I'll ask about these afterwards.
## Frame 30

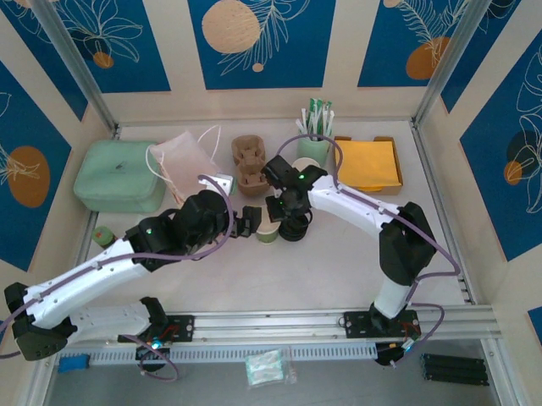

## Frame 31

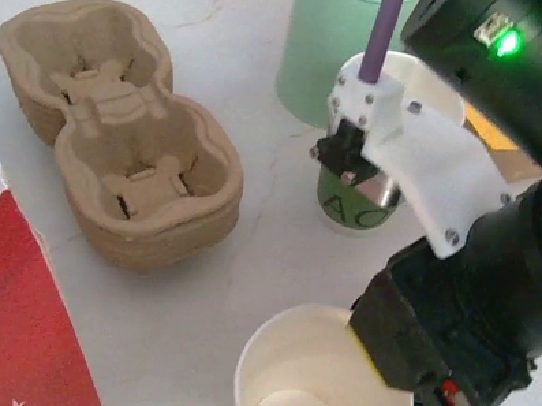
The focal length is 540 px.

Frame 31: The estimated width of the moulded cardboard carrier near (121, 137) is nine centimetres.
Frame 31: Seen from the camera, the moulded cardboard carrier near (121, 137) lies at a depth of thirty-six centimetres.
